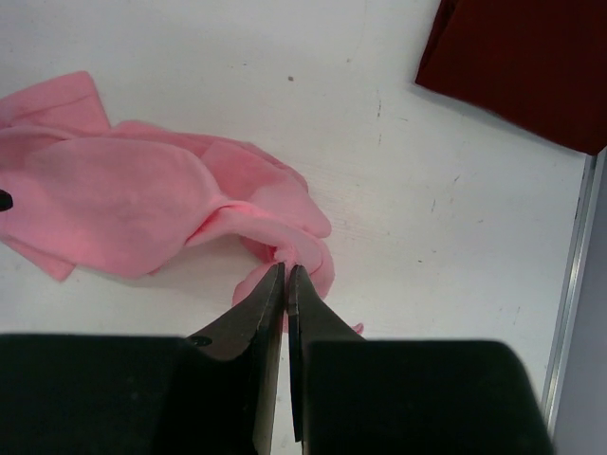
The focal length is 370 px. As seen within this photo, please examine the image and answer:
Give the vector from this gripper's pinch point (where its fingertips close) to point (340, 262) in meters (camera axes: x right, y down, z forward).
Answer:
(0.050, 0.018, 0.293)

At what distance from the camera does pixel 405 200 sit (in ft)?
1.48

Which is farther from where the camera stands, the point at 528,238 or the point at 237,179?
the point at 528,238

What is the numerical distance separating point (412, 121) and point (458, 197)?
4.29 inches

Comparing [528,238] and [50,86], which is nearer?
[50,86]

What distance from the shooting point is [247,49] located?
432mm

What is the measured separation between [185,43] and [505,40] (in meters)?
0.35

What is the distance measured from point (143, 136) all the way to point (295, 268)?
348 millimetres

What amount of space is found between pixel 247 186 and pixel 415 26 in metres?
0.29

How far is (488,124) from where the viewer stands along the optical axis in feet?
1.50

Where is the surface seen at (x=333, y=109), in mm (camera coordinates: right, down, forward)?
(35, -147, 441)

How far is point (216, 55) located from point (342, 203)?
22.7 cm

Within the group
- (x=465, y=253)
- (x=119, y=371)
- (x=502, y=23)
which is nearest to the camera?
(x=119, y=371)

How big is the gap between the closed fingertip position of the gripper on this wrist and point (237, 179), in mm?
286

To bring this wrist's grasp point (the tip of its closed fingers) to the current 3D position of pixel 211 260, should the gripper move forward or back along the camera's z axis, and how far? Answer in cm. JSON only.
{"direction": "forward", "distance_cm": 28.0}

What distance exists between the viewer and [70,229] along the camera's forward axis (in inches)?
16.33

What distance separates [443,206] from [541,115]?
0.486 ft

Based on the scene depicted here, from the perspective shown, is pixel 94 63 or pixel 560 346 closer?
pixel 94 63

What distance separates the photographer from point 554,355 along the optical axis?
467mm

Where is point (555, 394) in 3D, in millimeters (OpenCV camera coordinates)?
(323, 208, 472)

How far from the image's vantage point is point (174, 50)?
425mm

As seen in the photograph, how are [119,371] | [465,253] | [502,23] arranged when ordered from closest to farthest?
[119,371], [502,23], [465,253]

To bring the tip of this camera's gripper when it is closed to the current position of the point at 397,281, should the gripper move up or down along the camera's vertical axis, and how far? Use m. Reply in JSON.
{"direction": "down", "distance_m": 0.041}

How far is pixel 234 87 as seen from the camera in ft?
1.41

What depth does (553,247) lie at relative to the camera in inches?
18.32

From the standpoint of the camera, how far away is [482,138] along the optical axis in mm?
457

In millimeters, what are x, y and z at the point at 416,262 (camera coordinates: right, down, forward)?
(137, 35, 451)
